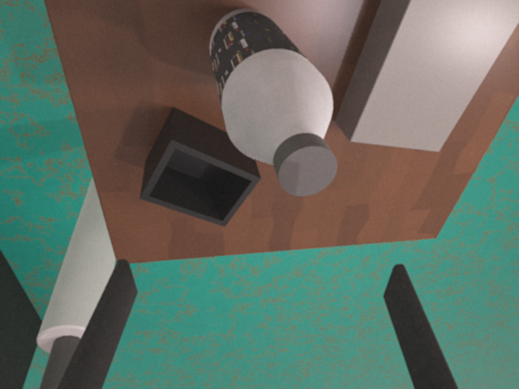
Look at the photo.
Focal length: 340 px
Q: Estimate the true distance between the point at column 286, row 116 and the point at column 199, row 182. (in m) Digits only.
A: 0.235
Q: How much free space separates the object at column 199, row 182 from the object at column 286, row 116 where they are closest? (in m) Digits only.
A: 0.051
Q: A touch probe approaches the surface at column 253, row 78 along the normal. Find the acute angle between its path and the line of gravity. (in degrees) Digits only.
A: 62
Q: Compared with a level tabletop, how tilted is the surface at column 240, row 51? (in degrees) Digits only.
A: 90
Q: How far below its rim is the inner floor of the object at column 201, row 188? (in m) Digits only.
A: 0.062
